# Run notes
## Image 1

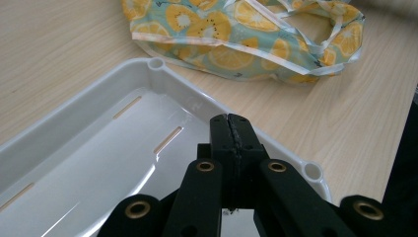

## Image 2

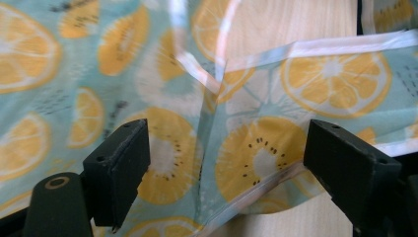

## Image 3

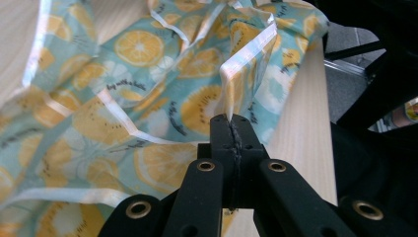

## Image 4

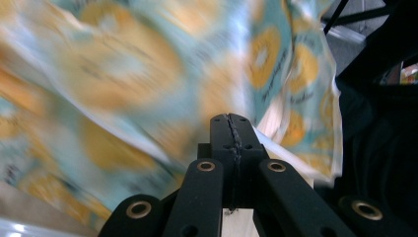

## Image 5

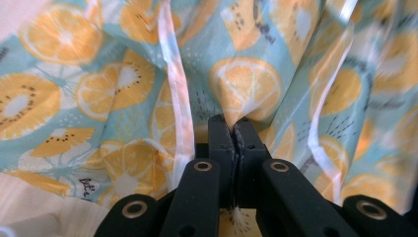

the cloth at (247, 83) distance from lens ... 4.4 in
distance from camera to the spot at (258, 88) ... 4.6 in
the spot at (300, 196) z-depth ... 2.2 in
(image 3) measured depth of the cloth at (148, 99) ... 8.1 in
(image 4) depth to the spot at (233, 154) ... 3.2 in
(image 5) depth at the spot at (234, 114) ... 4.2 in
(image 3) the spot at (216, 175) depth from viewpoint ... 2.7 in
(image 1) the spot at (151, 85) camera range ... 8.7 in
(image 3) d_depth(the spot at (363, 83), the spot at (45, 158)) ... 45.2 in
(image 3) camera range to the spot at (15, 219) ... 5.7 in
